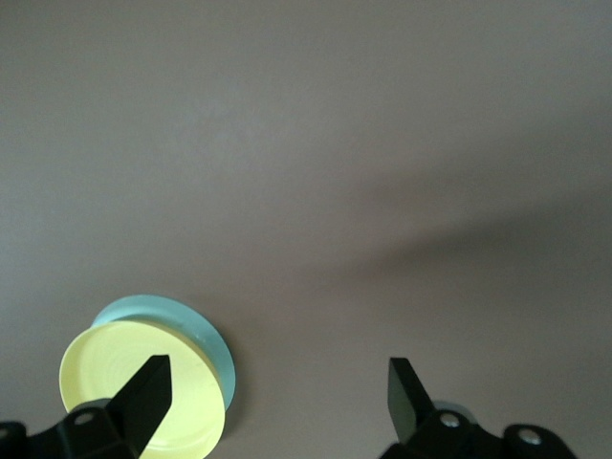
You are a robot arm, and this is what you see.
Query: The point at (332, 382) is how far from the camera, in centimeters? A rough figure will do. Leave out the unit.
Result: 39
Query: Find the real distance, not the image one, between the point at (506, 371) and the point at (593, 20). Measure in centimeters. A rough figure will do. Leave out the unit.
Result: 31
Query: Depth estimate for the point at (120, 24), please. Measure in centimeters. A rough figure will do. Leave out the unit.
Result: 34
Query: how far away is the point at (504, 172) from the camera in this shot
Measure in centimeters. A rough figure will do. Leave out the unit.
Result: 32
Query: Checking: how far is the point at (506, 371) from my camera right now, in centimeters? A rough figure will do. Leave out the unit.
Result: 36
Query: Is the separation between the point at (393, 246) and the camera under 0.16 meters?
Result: No
